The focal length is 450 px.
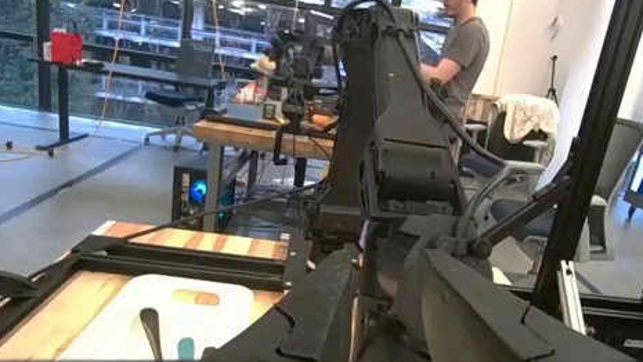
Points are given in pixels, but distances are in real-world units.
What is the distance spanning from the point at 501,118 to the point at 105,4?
365.0 cm

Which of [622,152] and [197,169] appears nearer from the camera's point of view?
[622,152]

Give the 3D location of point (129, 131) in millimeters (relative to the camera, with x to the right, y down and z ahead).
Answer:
(-1892, -482, 4566)

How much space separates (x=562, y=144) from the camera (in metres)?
3.480

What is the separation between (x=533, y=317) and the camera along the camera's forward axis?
0.225 ft

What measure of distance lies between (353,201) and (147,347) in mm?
311

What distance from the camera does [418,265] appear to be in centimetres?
25.8

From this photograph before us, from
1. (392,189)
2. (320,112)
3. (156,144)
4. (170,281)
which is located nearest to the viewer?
(392,189)

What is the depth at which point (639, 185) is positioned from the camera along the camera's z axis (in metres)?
4.231

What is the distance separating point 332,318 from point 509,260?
2.481 m

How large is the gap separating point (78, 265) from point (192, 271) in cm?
16.1

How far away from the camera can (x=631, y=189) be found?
427.9cm

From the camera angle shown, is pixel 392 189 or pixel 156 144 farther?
pixel 156 144

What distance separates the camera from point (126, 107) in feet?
14.770

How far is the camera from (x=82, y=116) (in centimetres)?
454.3

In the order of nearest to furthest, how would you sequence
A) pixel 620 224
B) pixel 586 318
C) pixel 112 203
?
pixel 586 318, pixel 112 203, pixel 620 224

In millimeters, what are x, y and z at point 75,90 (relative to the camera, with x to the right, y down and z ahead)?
(-2360, -869, 4475)

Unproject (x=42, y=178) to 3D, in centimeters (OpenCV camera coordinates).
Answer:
(-203.2, -1.3, 339.1)

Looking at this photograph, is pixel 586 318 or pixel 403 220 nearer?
pixel 403 220

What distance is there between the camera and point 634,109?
13.304 ft

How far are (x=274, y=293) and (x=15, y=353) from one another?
32.0cm

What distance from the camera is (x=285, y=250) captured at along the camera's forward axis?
81.3 centimetres

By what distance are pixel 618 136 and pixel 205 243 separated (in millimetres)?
2091
